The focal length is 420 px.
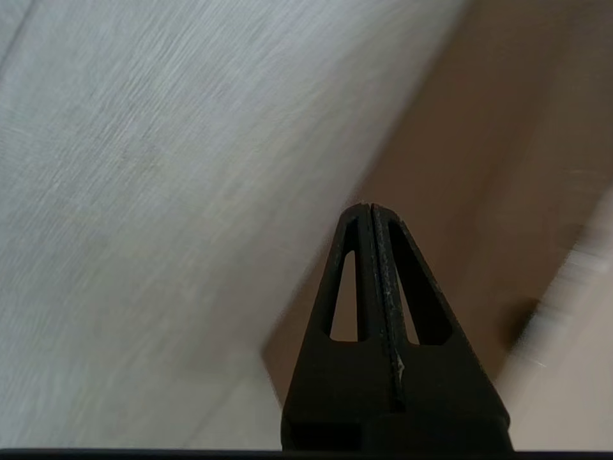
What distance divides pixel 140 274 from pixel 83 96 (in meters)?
0.112

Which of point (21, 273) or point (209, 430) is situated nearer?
point (21, 273)

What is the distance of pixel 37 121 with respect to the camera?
0.197 meters

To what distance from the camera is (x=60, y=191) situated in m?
0.219

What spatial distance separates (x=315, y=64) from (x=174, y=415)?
0.976 feet

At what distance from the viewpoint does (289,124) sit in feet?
0.779

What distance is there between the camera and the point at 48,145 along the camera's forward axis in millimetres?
205

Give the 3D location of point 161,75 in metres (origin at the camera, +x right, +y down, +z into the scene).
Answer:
(-0.068, -0.073, 0.202)

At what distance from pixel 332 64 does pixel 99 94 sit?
0.116 meters

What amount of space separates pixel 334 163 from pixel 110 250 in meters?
0.143

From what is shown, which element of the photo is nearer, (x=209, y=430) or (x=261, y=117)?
(x=261, y=117)

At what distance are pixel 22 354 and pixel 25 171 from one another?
130mm

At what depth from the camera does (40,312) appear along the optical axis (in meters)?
0.256

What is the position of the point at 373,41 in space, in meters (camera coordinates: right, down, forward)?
(0.037, -0.103, 0.225)

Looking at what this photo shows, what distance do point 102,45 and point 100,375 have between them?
223mm

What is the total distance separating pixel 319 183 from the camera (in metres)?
0.269

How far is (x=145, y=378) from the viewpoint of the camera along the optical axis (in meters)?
0.316

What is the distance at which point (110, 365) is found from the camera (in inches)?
11.72

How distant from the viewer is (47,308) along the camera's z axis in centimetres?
25.7

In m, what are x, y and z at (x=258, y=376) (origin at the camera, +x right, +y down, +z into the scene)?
(-0.041, 0.127, 0.361)
